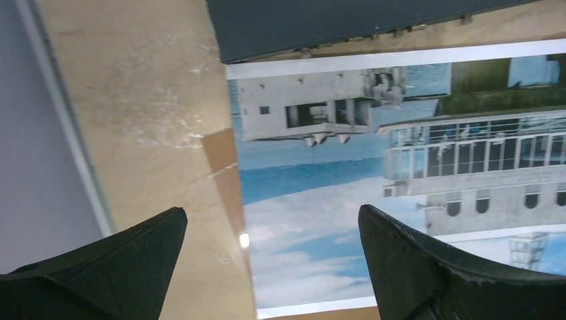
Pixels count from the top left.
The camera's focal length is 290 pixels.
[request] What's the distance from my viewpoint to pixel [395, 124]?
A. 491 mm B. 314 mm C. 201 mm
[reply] B
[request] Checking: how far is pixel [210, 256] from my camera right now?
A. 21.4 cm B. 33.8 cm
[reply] B
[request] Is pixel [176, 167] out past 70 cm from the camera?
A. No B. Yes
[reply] A
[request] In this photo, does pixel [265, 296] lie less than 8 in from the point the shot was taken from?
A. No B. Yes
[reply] A
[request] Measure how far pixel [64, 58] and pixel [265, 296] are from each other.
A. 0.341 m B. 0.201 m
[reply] A
